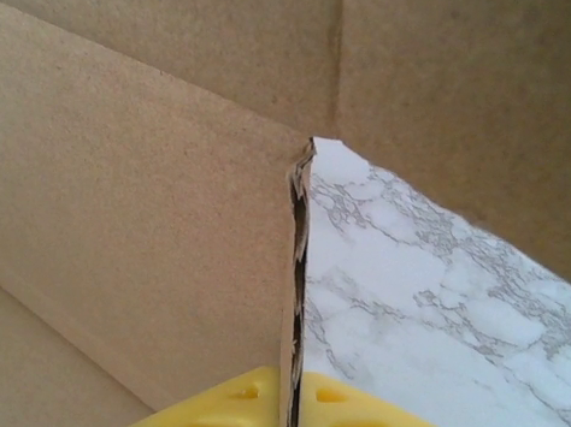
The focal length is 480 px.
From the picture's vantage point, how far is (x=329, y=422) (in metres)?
0.070

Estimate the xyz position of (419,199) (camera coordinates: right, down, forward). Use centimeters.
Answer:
(8.6, -0.9, 30.5)

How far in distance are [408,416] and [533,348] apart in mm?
210

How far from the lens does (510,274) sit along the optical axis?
271 millimetres

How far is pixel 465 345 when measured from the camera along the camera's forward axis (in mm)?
248

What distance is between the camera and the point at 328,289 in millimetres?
272

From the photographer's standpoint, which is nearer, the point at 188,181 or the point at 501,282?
the point at 188,181

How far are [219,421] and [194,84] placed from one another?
52 millimetres

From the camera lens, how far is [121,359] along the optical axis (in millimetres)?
207

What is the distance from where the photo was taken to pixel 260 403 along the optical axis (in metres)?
0.076

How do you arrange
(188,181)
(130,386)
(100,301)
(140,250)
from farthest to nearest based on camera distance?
(130,386) > (100,301) > (140,250) > (188,181)

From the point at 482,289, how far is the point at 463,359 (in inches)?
1.71

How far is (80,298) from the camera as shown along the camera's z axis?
19.2 cm

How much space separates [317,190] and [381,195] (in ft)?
0.136

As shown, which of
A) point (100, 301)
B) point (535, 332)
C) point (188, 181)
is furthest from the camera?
point (535, 332)

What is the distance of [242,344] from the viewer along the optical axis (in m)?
0.117

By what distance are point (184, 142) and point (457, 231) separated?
0.239 meters

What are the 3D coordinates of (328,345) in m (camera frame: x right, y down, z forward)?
(0.023, 0.071, 0.252)

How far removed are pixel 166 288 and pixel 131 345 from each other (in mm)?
71

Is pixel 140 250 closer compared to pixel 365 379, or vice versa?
pixel 140 250

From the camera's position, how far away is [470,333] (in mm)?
252

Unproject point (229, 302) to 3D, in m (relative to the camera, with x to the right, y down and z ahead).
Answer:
(-0.013, 0.020, 0.109)
